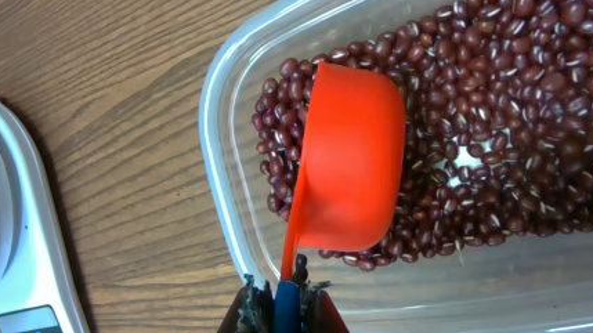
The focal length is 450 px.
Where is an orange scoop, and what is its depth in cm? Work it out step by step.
Location: (354, 129)
Endpoints: (335, 249), (367, 72)
Size in pixels = sqrt((367 - 335)^2 + (249 - 72)^2) = 180 px
Physical size: about 5.8 cm
Depth = focal length * physical size / size in pixels = 450 * 5.8 / 180 = 14.5 cm
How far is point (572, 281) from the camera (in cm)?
17.9
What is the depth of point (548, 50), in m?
0.155
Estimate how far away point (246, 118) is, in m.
0.171
